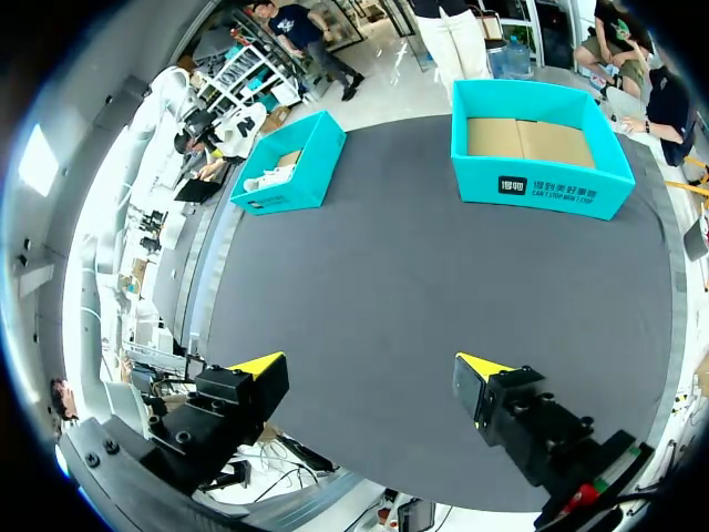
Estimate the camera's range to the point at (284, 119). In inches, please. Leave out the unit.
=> 111.4
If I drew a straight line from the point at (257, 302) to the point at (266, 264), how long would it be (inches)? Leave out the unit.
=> 4.9
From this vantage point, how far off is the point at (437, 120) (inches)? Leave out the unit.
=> 22.2
